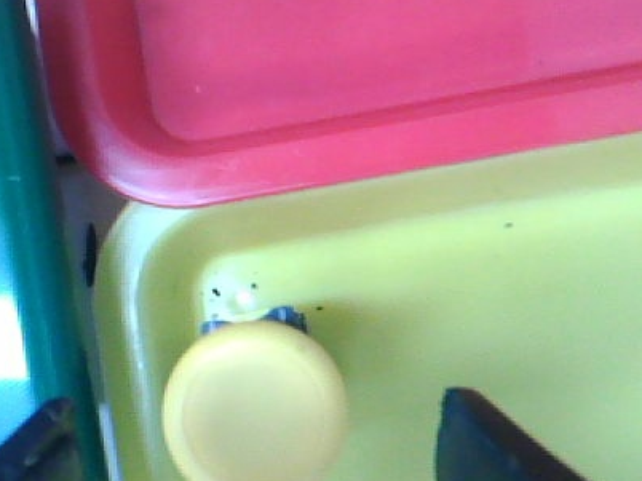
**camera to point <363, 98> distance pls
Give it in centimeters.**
24.3 cm

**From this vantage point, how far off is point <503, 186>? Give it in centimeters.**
23.2 cm

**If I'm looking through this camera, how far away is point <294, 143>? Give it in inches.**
8.3 in

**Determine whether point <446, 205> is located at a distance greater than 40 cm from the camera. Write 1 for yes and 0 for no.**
0

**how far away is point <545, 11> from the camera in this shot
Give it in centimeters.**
24.8 cm

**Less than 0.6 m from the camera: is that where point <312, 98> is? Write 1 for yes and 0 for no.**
1

